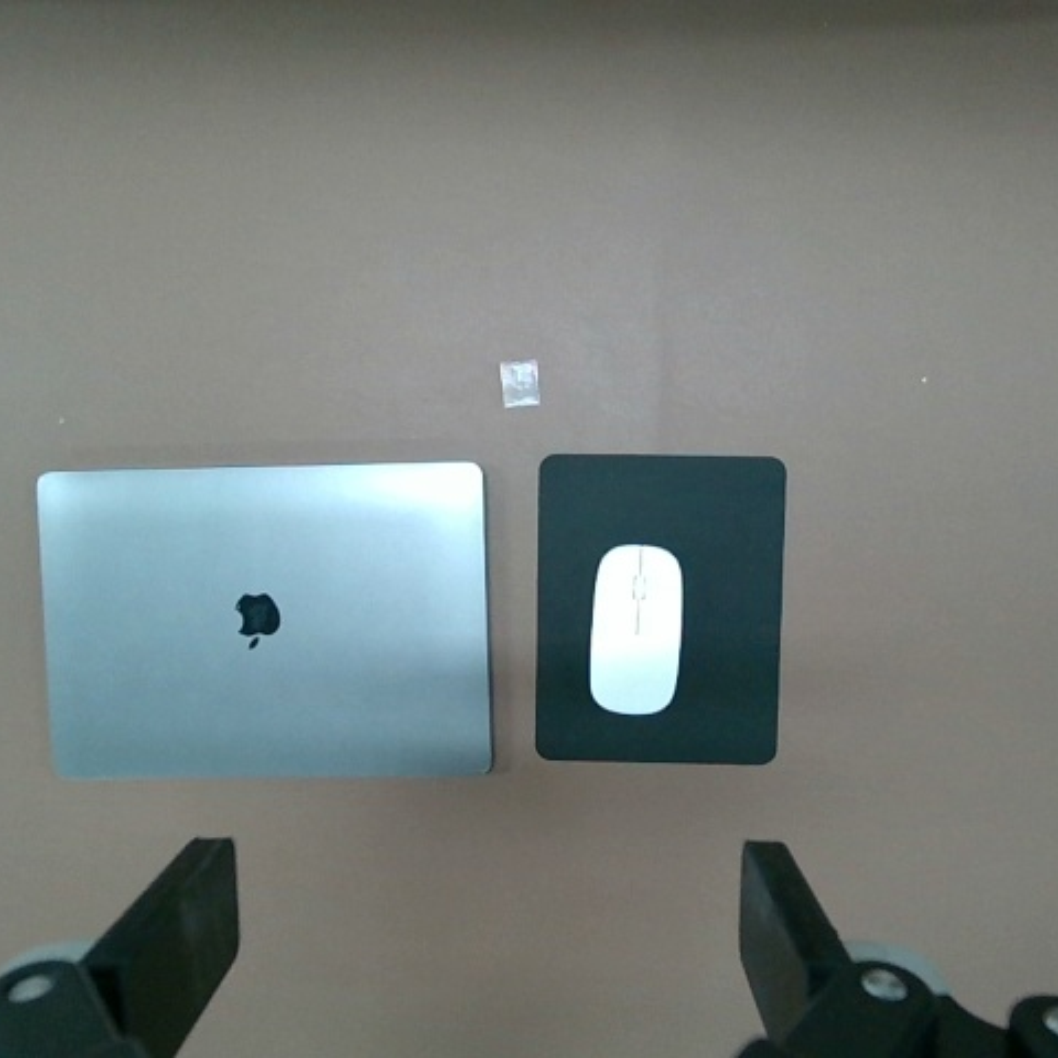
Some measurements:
Q: On which side should I place a label so it sits over the laptop near (252,618), left or right?
A. left
B. right
A: A
Q: If you could just squeeze the laptop near (252,618) through an opening, would the white mouse near (638,605) make it through that same opening?
A. no
B. yes
A: B
Q: Numbering them 1 and 2 from the right in this photo, which gets number 1, the laptop near (252,618) or the small white scrap near (516,373)?
A. the small white scrap
B. the laptop
A: A
Q: Sorting the laptop near (252,618) and the small white scrap near (516,373) by pixel row counted from the top, smallest first, which ends up first in the list: the small white scrap near (516,373) or the laptop near (252,618)?
A. the laptop
B. the small white scrap
A: B
